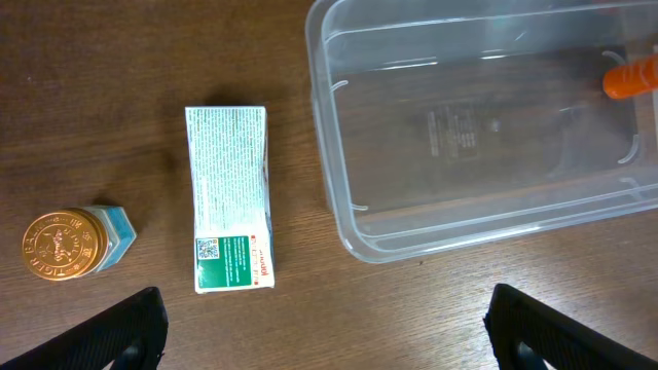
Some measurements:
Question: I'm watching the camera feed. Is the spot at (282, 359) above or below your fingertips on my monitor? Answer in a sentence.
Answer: In the 2D image, the spot at (282, 359) is below the fingertips.

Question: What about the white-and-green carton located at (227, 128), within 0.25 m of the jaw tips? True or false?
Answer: true

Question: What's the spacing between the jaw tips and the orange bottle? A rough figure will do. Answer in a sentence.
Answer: I'd put it at 0.33 m.

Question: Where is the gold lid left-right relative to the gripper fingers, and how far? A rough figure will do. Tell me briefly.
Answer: 0.14 m left or so.

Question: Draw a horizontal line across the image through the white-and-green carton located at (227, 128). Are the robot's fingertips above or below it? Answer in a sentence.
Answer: The robot's fingertips appear below the white-and-green carton located at (227, 128) in the image.

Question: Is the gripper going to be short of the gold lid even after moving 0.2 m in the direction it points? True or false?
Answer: false

